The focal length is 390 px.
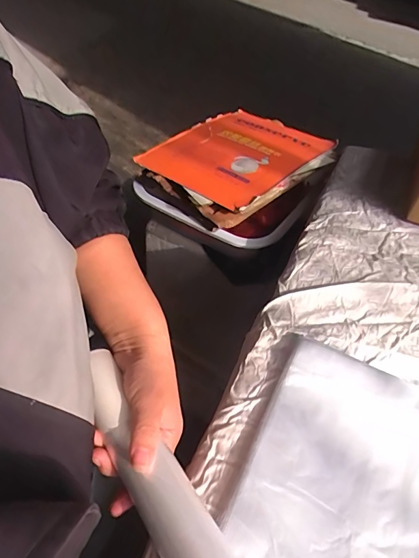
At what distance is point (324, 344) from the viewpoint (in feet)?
1.303

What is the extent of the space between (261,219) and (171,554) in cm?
54.8

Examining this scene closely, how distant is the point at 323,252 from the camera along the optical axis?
51.0cm

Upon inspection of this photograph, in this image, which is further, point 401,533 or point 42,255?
point 401,533

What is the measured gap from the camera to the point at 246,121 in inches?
31.70

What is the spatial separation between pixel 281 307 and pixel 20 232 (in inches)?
11.77

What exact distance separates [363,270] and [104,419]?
350mm

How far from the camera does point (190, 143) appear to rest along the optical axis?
0.729 metres

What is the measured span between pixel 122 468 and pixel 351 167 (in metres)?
0.600

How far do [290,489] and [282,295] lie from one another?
209 millimetres

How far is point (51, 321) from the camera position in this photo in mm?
230

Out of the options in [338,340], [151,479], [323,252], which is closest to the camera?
[151,479]

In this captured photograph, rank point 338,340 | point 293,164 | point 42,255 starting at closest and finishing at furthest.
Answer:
point 42,255 → point 338,340 → point 293,164

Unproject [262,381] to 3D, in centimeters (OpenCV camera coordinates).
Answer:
(5.1, 9.9, 37.6)

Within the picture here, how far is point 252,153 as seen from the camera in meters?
0.706

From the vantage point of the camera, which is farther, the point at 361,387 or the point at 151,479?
the point at 361,387

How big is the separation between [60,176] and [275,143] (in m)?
0.536

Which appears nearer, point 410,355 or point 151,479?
point 151,479

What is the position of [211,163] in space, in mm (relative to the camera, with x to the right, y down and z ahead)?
(3, -200, 677)

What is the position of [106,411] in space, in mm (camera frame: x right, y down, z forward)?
(-79, 101, 298)

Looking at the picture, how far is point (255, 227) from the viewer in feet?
2.354

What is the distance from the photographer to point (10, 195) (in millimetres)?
213

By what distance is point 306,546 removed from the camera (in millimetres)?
278
